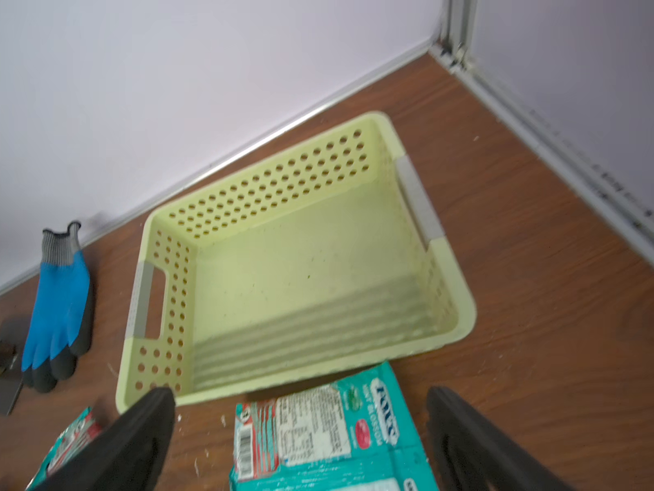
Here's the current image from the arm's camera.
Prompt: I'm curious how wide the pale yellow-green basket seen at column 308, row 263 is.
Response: 31.1 cm.

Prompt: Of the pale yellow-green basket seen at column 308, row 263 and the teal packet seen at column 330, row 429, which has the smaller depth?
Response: The teal packet.

